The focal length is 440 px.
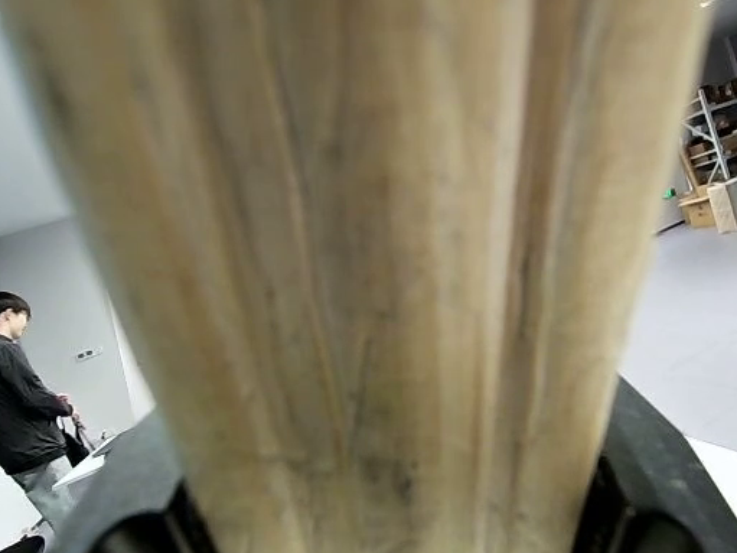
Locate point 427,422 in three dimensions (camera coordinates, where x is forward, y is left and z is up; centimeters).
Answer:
(5.3, -0.7, -1.8)

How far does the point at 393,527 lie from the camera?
0.06 m

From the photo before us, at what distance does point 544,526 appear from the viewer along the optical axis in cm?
5.8

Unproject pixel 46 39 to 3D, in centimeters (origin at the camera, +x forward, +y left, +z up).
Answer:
(4.0, 2.8, 2.1)

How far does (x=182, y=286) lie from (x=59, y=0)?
0.088 feet

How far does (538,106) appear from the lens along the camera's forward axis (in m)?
0.04

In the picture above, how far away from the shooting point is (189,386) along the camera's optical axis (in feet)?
0.17

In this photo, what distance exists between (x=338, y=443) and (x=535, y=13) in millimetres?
51

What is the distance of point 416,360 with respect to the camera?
0.166 ft

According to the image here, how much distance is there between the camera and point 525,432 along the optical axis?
54mm

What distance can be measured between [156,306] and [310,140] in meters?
0.02

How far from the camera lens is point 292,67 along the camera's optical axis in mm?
41

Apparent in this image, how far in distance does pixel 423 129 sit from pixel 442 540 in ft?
0.18

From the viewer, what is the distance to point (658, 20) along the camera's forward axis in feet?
0.13

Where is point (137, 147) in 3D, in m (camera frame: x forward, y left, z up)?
(0.043, 0.022, 0.012)

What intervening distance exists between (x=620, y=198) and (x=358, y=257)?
1.10 inches

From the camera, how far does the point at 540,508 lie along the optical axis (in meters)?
0.06
